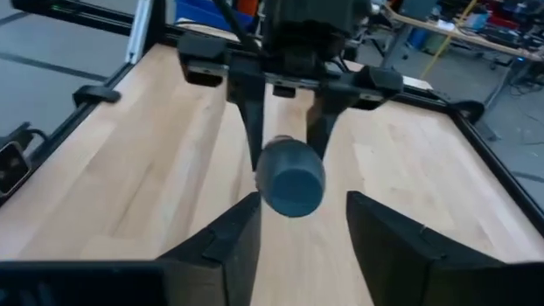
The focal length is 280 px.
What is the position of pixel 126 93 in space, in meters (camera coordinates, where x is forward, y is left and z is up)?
(0.466, 0.238, 0.098)

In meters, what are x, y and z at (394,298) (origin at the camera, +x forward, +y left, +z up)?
(0.071, -0.031, -0.037)

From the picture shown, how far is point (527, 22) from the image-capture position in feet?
8.439

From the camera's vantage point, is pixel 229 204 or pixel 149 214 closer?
pixel 149 214

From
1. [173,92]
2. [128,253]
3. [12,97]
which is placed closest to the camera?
[128,253]

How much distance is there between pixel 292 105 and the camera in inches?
22.12

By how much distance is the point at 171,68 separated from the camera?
21.99 inches

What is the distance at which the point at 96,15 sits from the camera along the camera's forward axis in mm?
616

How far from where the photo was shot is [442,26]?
1995 mm

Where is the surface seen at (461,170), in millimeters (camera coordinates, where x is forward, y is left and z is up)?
(529, -359, -34)

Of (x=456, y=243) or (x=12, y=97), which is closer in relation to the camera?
(x=456, y=243)

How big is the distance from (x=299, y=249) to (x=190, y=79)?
216 millimetres

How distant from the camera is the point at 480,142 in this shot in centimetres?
60.3

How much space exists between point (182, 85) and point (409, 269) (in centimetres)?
51.9

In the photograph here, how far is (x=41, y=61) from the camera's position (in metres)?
1.887

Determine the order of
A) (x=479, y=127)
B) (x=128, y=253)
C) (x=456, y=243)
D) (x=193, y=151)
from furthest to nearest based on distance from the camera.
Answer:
(x=479, y=127) → (x=193, y=151) → (x=128, y=253) → (x=456, y=243)

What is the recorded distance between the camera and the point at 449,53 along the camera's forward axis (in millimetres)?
4408

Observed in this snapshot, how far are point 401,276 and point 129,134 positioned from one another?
0.407 meters

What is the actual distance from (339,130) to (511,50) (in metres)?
2.418

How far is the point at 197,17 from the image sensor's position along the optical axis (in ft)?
7.221

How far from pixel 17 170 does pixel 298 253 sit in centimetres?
30.7

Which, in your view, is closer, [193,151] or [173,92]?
[193,151]

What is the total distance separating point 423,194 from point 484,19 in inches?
97.45
